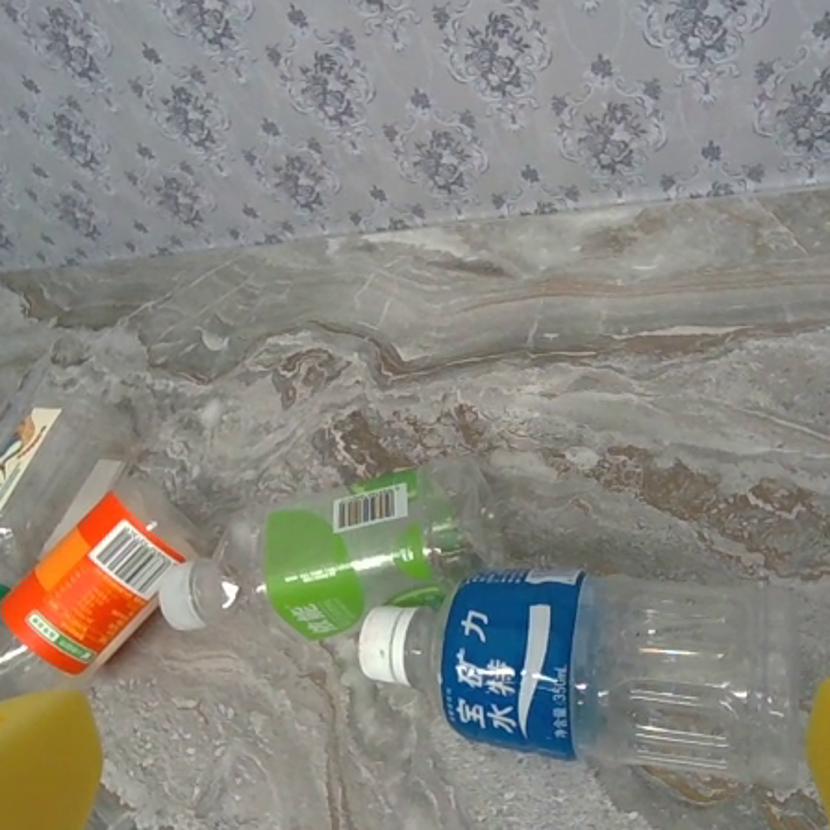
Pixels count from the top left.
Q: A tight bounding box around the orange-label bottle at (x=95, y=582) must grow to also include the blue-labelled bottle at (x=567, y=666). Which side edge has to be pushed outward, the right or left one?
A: right
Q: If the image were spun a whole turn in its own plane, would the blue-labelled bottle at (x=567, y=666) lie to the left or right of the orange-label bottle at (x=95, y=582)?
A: right
